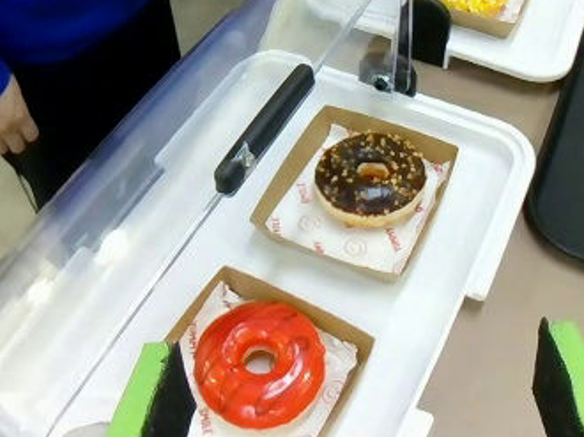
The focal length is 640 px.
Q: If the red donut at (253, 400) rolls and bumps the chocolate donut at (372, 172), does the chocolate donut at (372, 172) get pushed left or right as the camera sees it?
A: right
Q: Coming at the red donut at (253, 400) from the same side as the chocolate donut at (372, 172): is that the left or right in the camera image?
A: right
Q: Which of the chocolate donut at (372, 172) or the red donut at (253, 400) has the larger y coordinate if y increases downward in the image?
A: the red donut
